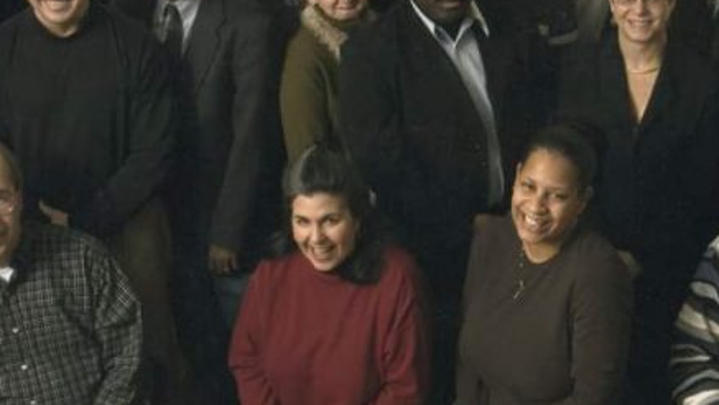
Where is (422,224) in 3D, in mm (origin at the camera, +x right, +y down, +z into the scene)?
(145, 51, 3010)

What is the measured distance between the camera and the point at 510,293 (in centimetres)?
267

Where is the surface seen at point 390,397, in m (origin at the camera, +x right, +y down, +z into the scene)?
(0.07, 0.41, 2.79)

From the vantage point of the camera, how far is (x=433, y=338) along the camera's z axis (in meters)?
2.93

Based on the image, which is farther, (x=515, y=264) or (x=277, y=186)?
(x=277, y=186)

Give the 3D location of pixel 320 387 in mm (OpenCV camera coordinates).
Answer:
(-83, 395, 2815)

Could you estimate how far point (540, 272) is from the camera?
263cm

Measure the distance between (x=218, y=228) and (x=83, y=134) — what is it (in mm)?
406

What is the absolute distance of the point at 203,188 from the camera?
3191mm

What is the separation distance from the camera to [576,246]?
2.60 m

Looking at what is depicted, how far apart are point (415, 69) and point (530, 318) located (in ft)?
2.12

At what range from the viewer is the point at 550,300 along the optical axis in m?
2.61

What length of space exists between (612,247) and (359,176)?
553 millimetres

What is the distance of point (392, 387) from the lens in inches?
110

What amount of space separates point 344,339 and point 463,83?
25.7 inches

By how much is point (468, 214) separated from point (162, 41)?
83 centimetres

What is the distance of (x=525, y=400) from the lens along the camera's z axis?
2.71 meters

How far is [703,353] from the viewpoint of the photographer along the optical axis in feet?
8.90

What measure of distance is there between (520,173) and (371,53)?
1.69 ft
